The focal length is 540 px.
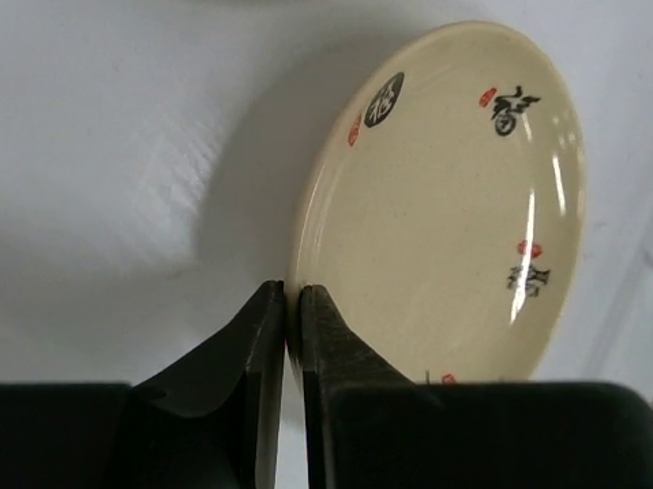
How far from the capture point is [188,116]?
14.9cm

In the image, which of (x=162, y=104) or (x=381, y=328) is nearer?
(x=162, y=104)

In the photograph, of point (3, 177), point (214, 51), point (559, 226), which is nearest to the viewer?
point (3, 177)

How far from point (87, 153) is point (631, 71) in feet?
0.806

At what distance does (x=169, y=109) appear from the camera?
5.75 inches

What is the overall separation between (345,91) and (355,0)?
0.098ft

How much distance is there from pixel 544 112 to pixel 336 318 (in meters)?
0.127

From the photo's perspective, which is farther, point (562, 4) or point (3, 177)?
point (562, 4)

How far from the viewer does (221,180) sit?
0.156m

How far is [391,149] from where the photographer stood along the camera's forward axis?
166 mm

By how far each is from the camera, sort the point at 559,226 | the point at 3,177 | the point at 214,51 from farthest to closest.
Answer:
the point at 559,226 > the point at 214,51 > the point at 3,177

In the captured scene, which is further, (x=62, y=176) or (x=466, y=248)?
(x=466, y=248)

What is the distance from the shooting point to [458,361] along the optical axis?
207 mm

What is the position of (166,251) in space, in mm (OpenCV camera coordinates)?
(-45, 2, 150)

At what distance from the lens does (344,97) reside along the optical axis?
0.173 meters

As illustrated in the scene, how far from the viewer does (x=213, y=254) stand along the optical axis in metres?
0.158

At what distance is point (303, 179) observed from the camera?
0.169 m

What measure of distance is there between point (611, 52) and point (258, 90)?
0.179 m

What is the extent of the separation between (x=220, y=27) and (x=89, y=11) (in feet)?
0.115

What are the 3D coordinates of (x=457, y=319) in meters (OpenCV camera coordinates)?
(0.049, 0.028, 0.203)

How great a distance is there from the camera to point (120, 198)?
0.467ft

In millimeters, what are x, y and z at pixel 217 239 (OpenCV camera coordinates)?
(-32, -2, 158)

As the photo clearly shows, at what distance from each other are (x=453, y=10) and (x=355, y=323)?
11.8cm
